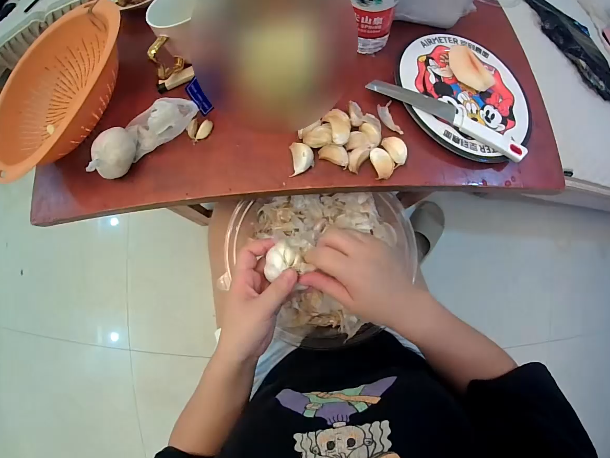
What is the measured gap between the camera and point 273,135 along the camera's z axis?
0.35 meters

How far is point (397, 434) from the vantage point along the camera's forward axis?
0.30 m

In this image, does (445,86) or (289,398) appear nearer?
(289,398)

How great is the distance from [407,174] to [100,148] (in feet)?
1.15

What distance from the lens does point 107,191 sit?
34.4 centimetres

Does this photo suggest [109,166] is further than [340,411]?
Yes

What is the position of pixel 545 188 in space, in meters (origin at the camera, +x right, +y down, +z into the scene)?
(0.326, -0.066, 0.344)

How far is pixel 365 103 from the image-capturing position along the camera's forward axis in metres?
0.35

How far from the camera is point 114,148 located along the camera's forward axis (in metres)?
0.31

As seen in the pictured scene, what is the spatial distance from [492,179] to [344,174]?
0.19 m

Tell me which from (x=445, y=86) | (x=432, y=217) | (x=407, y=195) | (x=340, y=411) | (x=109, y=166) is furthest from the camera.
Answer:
(x=432, y=217)

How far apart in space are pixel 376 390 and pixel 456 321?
0.12 meters

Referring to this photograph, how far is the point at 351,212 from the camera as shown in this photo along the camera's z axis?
1.324 feet

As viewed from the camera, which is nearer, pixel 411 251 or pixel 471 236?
pixel 411 251

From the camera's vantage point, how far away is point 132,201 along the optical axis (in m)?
0.34

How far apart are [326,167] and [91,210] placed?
0.30 meters

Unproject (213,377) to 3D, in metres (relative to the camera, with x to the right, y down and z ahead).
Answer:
(-0.099, 0.156, 0.305)

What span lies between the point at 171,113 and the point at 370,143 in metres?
0.22

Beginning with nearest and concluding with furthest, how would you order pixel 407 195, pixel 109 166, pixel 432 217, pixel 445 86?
pixel 109 166 < pixel 445 86 < pixel 407 195 < pixel 432 217

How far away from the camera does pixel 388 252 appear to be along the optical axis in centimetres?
31.3

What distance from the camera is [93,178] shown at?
1.141 feet

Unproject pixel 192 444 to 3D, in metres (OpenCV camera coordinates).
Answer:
(-0.133, 0.247, 0.294)

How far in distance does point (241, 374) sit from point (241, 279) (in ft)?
0.34
